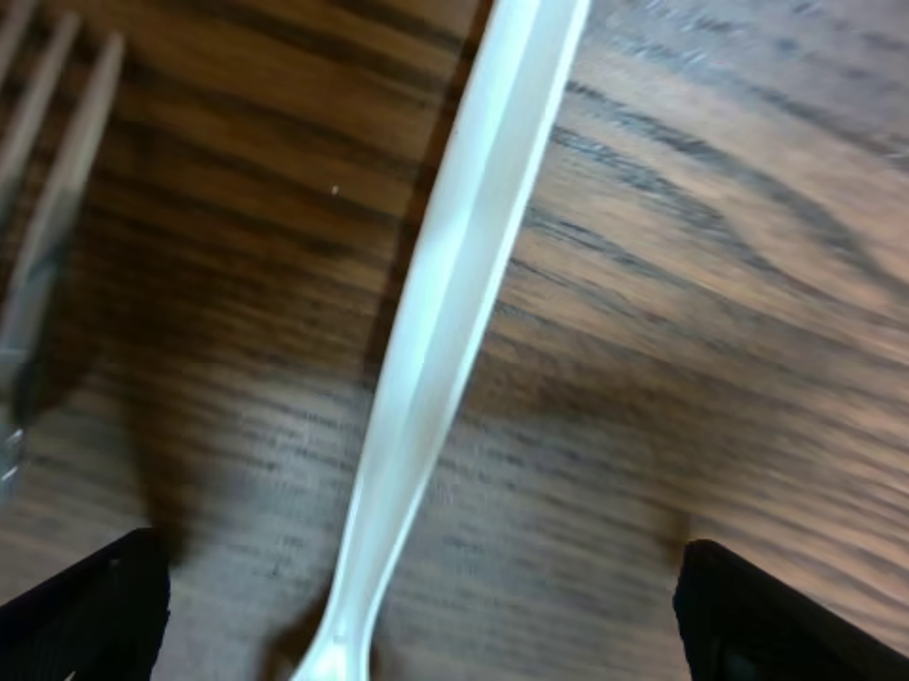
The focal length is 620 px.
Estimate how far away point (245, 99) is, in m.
0.070
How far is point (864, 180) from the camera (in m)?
0.075
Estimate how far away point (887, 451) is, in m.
0.091
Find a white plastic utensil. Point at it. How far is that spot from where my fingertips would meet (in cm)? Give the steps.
Where the fingertips would meet: at (420, 560), depth ≈ 9.5 cm
White plastic utensil: at (531, 36), depth ≈ 6.7 cm
Ahead = object depth − fingertip depth = 6.7 − 9.5 = -2.8 cm
Right of the fingertips ≈ 1.2 cm
Down from the fingertips ≈ -6.7 cm
Distance = √(ahead² + right² + down²) = √((-2.8)² + 1.2² + (-6.7)²) = 7.4 cm
